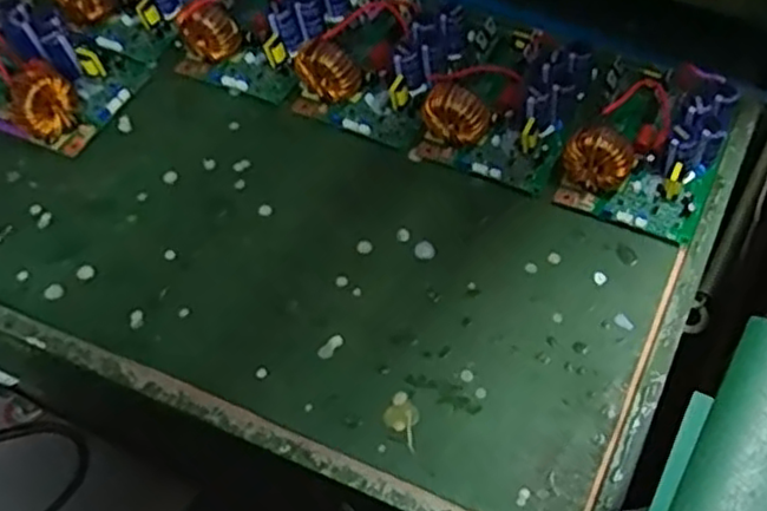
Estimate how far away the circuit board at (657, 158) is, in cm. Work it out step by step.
Endpoints: (686, 63), (626, 226)
Physical size: about 17.3 cm
Size in pixels = sqrt((686 - 626)^2 + (226 - 63)^2) = 174 px
Focal length: about 760 px
Depth = focal length * physical size / size in pixels = 760 * 17.3 / 174 = 75.6 cm
